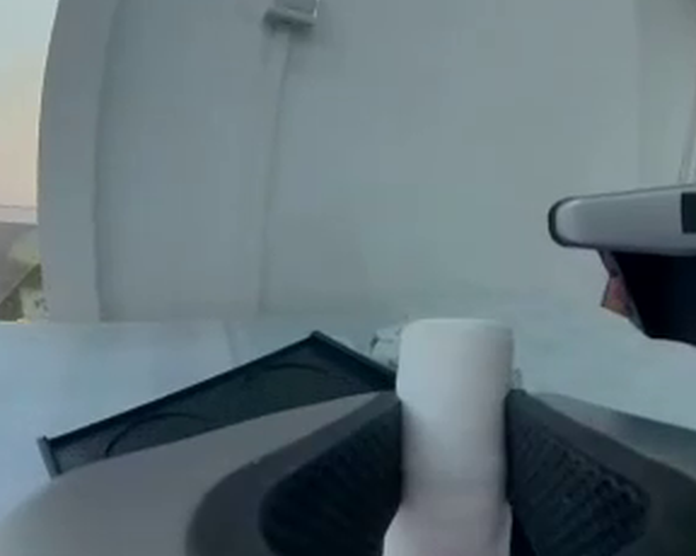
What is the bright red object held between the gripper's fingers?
The object between the gripper's fingers is white, not red, and has a rounded, cylinder-like shape.
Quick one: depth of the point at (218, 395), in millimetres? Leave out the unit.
280
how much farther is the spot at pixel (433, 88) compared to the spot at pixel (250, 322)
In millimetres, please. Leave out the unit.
138
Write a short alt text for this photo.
A gripper's dark textured fingers hold a smooth, pale object above a light surface, with a flat black tray-like item behind.
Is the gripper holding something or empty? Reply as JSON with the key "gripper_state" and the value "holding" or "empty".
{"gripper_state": "holding"}
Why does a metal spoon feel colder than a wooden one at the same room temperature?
Metal conducts heat away from your hand faster than wood does.
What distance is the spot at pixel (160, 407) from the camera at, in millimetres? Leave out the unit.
254
